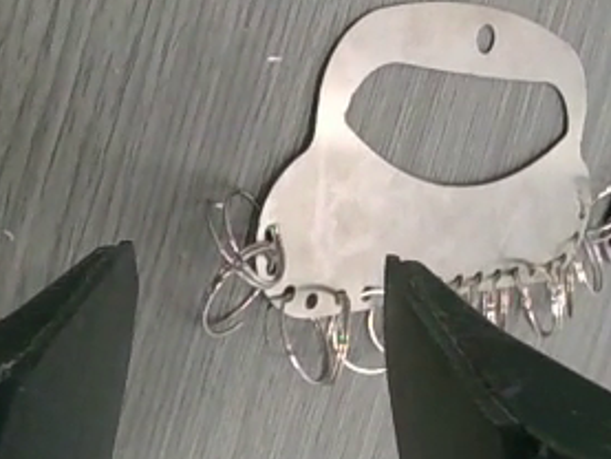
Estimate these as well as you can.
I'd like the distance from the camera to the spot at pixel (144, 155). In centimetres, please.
17.5

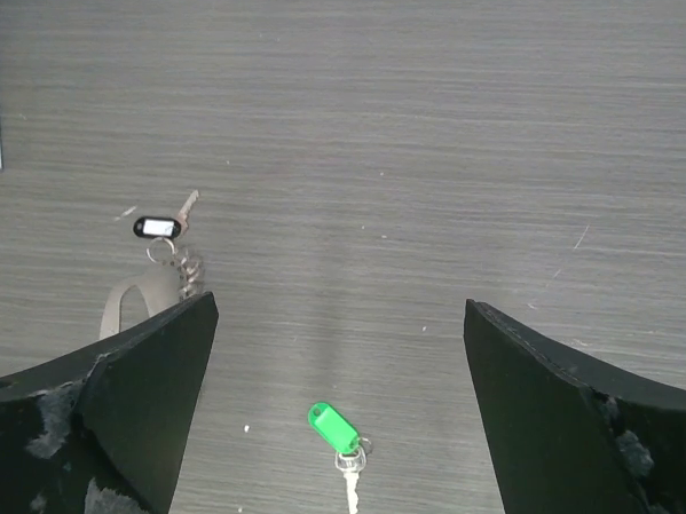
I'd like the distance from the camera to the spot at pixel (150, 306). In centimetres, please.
41.2

